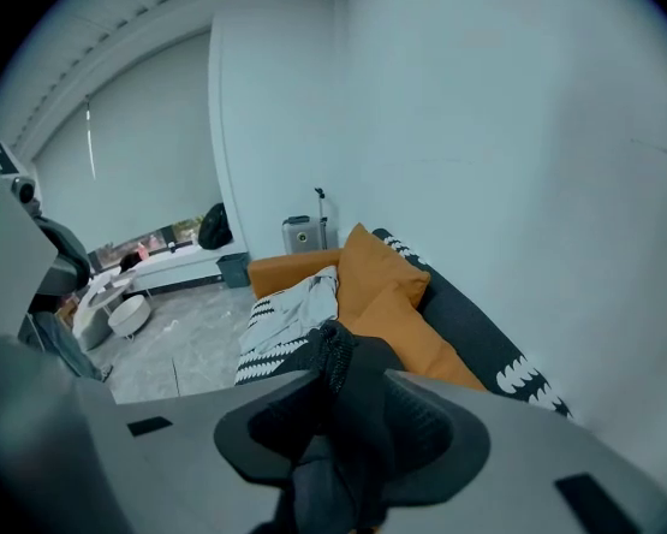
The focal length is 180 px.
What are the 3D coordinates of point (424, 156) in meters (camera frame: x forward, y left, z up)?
(0.497, -0.280, 0.355)

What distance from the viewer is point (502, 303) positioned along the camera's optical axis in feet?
0.952

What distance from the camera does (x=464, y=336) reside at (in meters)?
0.328

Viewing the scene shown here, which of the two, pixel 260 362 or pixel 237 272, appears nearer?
pixel 260 362

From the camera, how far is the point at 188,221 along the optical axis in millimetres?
1840

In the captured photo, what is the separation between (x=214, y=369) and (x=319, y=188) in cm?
167.5

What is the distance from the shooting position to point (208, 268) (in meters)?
1.887

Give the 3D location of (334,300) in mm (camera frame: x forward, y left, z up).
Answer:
(749, -4, -137)

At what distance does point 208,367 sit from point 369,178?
5.081 ft

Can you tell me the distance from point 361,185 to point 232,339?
140.8 cm

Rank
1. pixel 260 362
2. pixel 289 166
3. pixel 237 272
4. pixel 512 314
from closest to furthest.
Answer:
pixel 512 314
pixel 260 362
pixel 289 166
pixel 237 272

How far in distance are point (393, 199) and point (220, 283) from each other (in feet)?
6.760

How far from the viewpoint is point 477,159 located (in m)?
0.311

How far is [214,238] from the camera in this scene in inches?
68.42

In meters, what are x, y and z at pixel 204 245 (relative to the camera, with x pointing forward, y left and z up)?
(1.772, 1.374, 0.242)

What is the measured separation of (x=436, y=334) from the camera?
1.008ft

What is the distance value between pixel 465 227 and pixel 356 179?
0.983 meters

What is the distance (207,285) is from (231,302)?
61.3cm

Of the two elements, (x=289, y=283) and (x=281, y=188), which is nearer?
(x=289, y=283)

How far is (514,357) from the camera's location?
232 mm

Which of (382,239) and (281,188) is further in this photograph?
(281,188)

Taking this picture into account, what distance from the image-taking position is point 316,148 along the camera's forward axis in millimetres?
1507

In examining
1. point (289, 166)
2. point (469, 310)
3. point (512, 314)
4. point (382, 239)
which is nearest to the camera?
point (512, 314)
